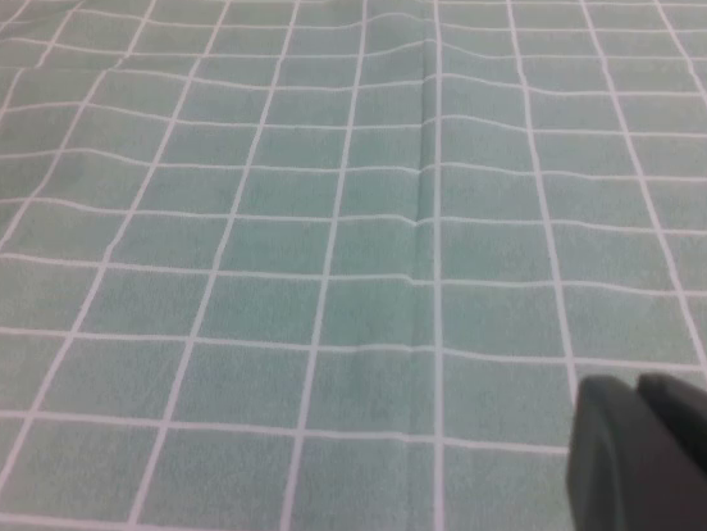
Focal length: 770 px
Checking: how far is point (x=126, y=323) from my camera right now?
30.4 cm
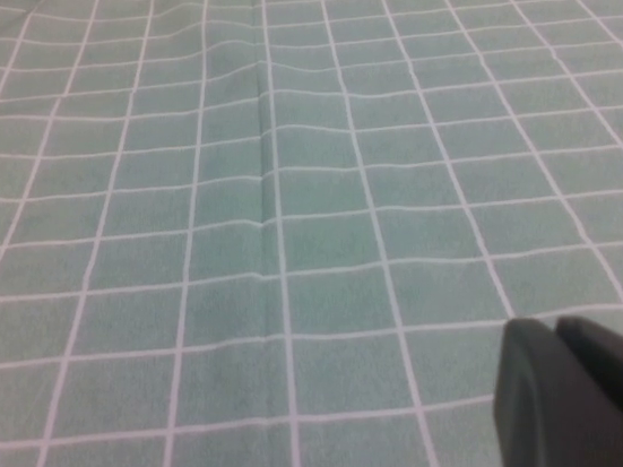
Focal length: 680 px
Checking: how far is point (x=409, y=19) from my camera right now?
52.4 cm
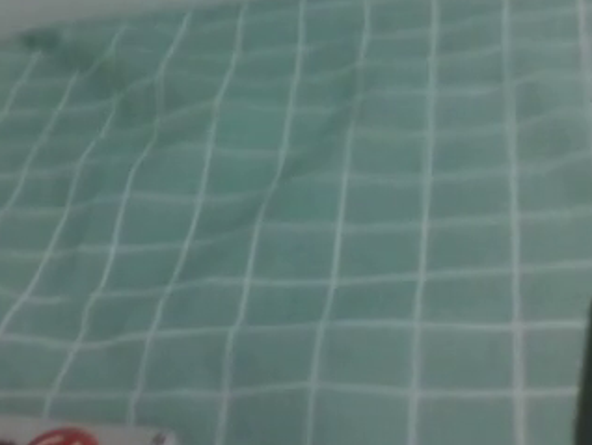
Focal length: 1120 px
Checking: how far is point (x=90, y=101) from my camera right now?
80.7 cm
